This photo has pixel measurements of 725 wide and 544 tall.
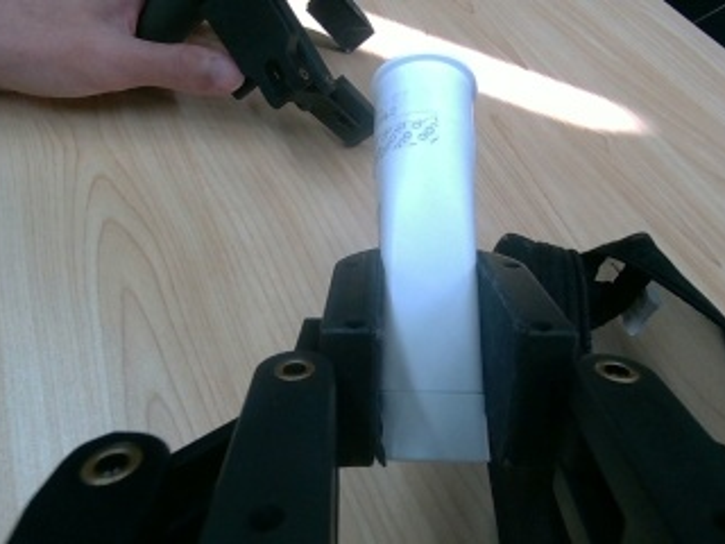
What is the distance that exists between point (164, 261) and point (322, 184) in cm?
8.6

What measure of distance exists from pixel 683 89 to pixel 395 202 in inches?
13.82

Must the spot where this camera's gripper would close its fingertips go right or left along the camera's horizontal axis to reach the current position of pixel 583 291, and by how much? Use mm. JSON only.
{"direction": "right", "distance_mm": 56}

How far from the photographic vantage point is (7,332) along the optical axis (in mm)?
193

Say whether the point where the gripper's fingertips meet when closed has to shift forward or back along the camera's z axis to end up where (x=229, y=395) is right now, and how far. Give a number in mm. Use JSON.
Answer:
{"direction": "forward", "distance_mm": 78}

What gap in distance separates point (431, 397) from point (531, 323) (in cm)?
2.6

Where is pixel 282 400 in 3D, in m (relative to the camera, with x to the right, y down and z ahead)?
(-0.011, 0.017, 0.067)

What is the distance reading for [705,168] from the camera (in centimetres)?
30.3

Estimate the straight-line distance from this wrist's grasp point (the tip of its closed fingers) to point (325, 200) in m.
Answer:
0.147

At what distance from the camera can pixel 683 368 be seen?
0.707ft

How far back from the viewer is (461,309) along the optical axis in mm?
96

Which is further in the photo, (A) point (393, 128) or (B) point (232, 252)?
(B) point (232, 252)

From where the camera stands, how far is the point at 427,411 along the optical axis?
9.0cm

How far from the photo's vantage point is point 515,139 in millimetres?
295

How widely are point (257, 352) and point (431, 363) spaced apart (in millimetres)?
122

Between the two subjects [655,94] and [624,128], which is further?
[655,94]

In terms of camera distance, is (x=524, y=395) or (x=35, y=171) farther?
(x=35, y=171)

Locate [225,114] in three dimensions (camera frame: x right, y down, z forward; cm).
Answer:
(-7.6, -8.7, 27.5)

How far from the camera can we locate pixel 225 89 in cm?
24.0

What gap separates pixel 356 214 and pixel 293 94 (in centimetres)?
6.4

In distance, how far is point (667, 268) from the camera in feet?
0.547

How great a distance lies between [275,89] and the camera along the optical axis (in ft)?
0.705

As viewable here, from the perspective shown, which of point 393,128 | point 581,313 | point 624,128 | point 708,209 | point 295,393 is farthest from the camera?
point 624,128

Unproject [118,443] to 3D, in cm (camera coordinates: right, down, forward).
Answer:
(-3.1, 2.2, 6.3)

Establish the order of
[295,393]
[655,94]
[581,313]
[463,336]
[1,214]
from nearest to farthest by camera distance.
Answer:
[295,393], [463,336], [581,313], [1,214], [655,94]

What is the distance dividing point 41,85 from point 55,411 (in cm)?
15.5

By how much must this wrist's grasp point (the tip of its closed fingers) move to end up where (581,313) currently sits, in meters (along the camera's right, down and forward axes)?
(0.054, 0.006, 0.035)
